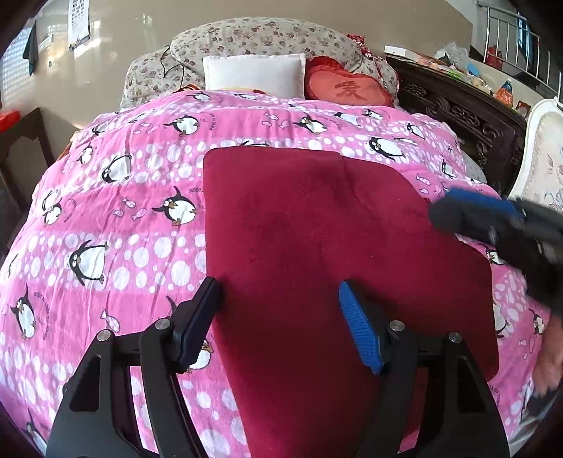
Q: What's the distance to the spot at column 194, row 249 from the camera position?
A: 7.4 inches
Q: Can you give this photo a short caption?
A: Dark red fabric on a penguin-print cover
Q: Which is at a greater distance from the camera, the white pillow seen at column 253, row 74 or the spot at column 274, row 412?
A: the white pillow seen at column 253, row 74
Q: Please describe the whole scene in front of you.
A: A piece of dark red fabric is spread over a pink cover printed with penguins and pale spots. Behind it are a white pillow, a reddish-orange cushion and a floral-patterned backrest, with a dark carved wooden piece of furniture holding assorted items on the right. Black gripper parts with blue pads reach in from the bottom and right edges.
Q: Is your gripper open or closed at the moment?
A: It's open.
